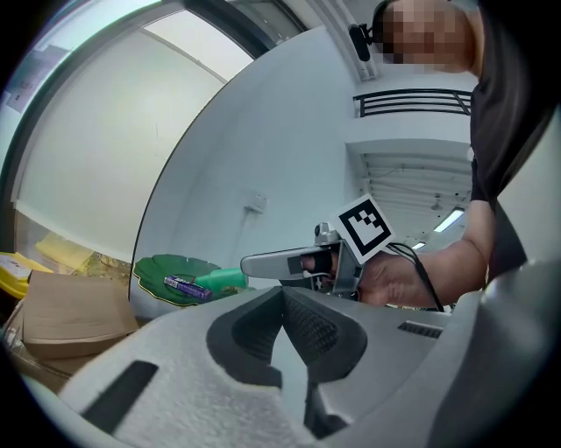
Seen from the camera, the dish at (166, 267) lies at a depth of 191 mm.
In this image, the depth of pixel (382, 194) is roughly 2299 mm.
Between pixel (259, 166) and pixel (355, 264), the one closer to the camera is pixel (355, 264).
Pixel (348, 294) lies at roughly 140 mm from the camera.
Taking depth into account, pixel (348, 294) and the dish at (166, 267) are 293 mm apart.
